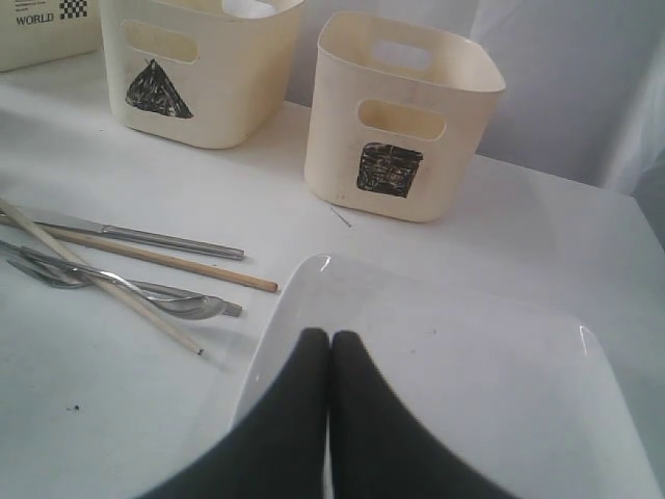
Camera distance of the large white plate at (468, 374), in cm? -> 36.2 centimeters
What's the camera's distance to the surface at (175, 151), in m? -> 0.560 meters
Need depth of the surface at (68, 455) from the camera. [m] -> 0.268 meters
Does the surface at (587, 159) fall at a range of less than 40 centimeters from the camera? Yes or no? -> No
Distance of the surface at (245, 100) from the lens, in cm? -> 55.9 centimeters
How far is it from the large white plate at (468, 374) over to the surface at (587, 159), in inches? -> 21.4 inches
